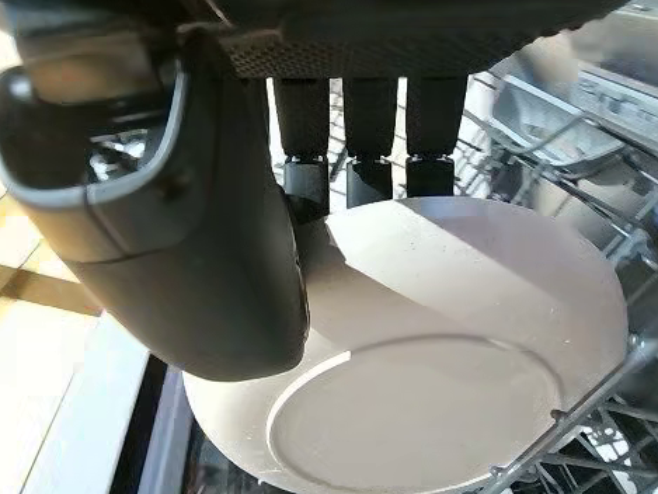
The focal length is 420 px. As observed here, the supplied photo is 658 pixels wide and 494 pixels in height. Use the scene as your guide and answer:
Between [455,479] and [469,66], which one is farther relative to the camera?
[455,479]

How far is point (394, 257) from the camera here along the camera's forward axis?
0.355ft

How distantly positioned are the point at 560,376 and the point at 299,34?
0.143m

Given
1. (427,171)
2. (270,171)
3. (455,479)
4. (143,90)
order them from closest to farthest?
(143,90) < (270,171) < (427,171) < (455,479)

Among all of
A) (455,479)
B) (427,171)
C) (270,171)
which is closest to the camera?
(270,171)

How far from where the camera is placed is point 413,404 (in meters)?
0.145

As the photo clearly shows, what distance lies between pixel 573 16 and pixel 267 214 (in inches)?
2.12

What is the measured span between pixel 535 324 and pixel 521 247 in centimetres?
2.9

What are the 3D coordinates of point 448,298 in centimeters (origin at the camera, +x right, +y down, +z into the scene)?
(3.2, 1.4, 11.5)

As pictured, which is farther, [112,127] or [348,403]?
[348,403]

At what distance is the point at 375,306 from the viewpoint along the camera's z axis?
110 mm

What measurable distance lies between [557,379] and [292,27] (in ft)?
0.479

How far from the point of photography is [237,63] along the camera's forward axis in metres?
0.071

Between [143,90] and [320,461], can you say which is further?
[320,461]

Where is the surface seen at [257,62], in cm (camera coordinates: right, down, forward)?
(-1.2, -3.2, 7.4)

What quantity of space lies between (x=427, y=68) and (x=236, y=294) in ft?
0.171

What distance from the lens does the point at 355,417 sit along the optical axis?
14.4 cm

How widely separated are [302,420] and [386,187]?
0.269 feet

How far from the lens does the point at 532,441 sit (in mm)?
168

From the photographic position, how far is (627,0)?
61 millimetres

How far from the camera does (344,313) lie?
0.110m

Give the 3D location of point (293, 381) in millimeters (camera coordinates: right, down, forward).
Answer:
(-10, 40, 126)

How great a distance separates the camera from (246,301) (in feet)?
0.232
